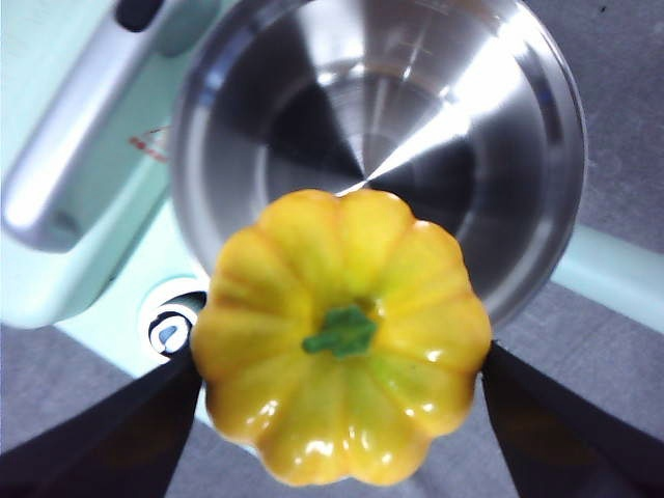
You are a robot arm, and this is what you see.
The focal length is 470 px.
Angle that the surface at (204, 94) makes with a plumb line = 33°
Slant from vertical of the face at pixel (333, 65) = 31°
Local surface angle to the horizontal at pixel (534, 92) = 54°
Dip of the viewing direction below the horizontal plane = 85°
